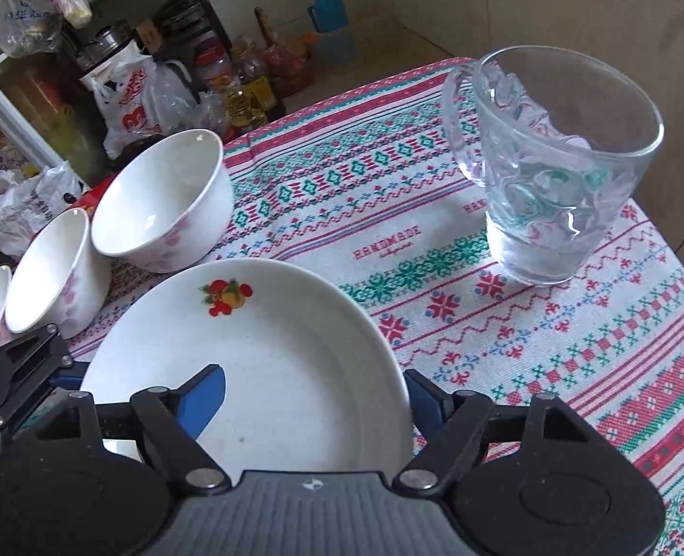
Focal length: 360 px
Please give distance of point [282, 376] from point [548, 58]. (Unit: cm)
I get 18.9 centimetres.
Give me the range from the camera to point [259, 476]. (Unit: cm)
5.6 centimetres, roughly.
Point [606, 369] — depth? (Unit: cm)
Depth: 13.8 centimetres.
